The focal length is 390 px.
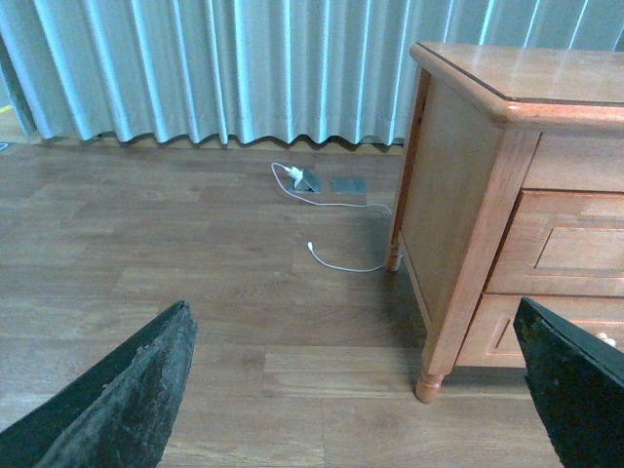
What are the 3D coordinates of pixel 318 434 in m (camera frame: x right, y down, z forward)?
(0.010, 0.317, 0.630)

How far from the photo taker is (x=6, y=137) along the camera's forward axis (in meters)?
1.63

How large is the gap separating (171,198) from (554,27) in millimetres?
1523

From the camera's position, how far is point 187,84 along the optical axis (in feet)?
4.93

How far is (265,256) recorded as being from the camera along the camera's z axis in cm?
103.6

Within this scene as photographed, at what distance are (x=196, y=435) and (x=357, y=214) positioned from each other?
0.81 metres

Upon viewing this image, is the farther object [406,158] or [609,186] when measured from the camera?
[406,158]

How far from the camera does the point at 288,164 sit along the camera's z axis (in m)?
1.57

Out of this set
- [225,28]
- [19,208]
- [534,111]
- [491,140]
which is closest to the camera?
[534,111]

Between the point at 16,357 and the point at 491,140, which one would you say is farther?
the point at 16,357

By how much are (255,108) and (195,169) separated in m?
0.38

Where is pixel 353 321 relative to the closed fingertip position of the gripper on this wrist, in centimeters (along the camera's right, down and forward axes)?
(8.0, 16.0, 74.8)

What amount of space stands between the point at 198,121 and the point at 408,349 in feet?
4.23

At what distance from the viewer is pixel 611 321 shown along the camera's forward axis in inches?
21.19

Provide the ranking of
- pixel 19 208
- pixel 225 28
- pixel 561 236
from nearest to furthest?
pixel 561 236 → pixel 19 208 → pixel 225 28

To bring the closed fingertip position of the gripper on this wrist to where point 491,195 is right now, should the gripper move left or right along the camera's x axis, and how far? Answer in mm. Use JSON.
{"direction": "right", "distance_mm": 188}

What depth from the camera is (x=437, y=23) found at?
57.76 inches

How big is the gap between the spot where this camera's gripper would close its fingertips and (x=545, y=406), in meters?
0.05

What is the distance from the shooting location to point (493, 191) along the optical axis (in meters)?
0.42

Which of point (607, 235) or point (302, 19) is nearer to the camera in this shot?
point (607, 235)

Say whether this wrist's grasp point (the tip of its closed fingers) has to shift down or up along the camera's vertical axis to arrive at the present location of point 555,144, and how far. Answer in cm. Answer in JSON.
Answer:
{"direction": "up", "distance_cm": 11.5}

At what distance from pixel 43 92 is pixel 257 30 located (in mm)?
884

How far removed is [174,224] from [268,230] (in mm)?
283

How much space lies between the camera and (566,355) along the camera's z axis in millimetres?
80

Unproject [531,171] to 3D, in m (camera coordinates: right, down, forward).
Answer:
(0.233, -0.073, 0.410)

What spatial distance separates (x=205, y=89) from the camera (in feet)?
5.06

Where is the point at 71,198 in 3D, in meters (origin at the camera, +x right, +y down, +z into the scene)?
(-0.787, -0.135, 1.264)
